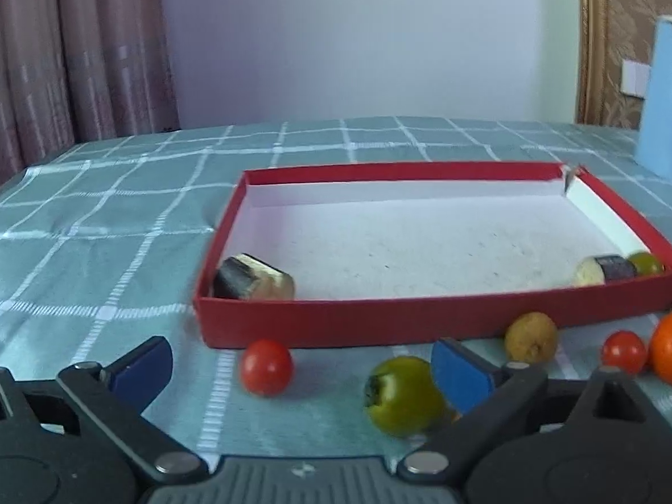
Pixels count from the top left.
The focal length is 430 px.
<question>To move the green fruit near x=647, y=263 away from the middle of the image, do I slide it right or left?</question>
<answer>right</answer>
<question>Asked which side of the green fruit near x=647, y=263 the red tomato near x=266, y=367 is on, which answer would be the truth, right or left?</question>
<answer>left</answer>
